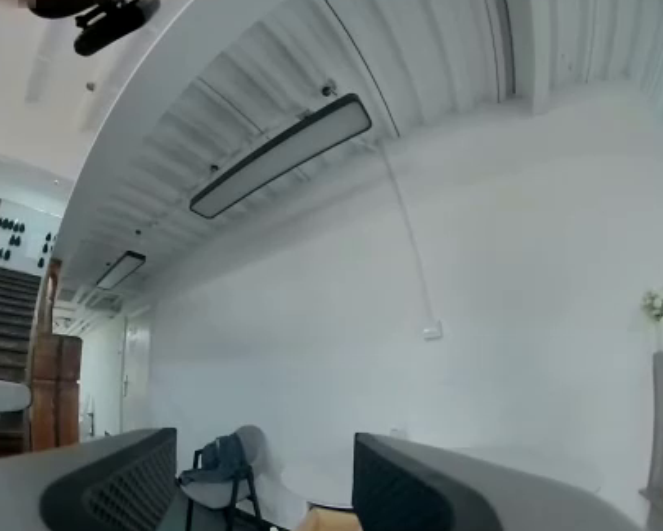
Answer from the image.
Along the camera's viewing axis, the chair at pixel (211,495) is 87.5 centimeters out.
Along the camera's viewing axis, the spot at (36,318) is 137.3 centimeters out.
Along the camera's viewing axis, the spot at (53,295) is 120.1 centimeters out.
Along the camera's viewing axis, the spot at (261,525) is 94.4 centimeters out.
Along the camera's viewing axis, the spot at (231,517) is 80.9 centimeters out.
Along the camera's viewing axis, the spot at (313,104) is 130.4 centimeters out.
